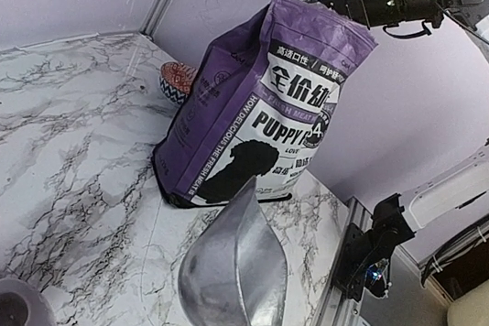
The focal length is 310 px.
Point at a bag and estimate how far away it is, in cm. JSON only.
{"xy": [255, 114], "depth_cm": 33.7}
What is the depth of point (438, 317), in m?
0.656
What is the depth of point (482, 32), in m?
0.284
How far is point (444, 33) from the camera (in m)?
0.488
